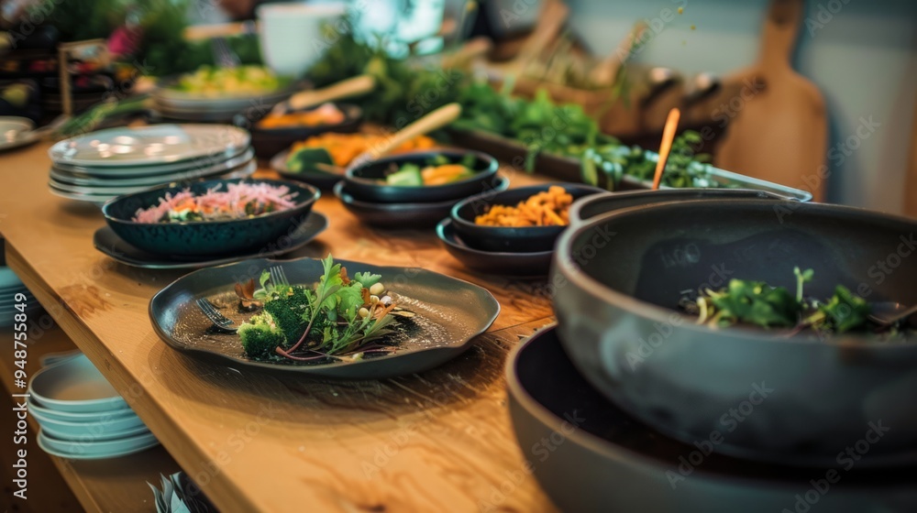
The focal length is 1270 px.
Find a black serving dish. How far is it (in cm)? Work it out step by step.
Location: (575, 167)
Edges: (451, 139), (809, 197)
Span in the image = sqrt((809 - 451)^2 + (197 - 139)^2) = 363 px
Actual span: about 41.4 cm
Depth = focal length * actual span / span in the image = 1270 * 41.4 / 363 = 144.8 cm
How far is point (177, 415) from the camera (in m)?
0.924
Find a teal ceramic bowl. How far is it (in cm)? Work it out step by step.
Location: (206, 230)
Edges: (111, 226), (307, 217)
Span in the image = sqrt((307 - 111)^2 + (226 - 217)^2) = 196 px
Actual span: about 18.3 cm
Depth = focal length * actual span / span in the image = 1270 * 18.3 / 196 = 118.6 cm
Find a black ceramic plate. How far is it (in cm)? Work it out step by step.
Location: (408, 289)
Edges: (149, 313), (491, 321)
Span in the image = sqrt((491 - 149)^2 + (321 - 313)^2) = 342 px
Actual span: about 27.9 cm
Depth = focal length * actual span / span in the image = 1270 * 27.9 / 342 = 103.6 cm
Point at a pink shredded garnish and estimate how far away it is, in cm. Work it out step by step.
Location: (221, 203)
Edges: (135, 214), (294, 194)
Span in the image = sqrt((294 - 135)^2 + (214 - 194)^2) = 160 px
Actual span: about 15.8 cm
Depth = focal length * actual span / span in the image = 1270 * 15.8 / 160 = 125.4 cm
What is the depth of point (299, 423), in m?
0.909
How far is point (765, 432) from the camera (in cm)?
75.0
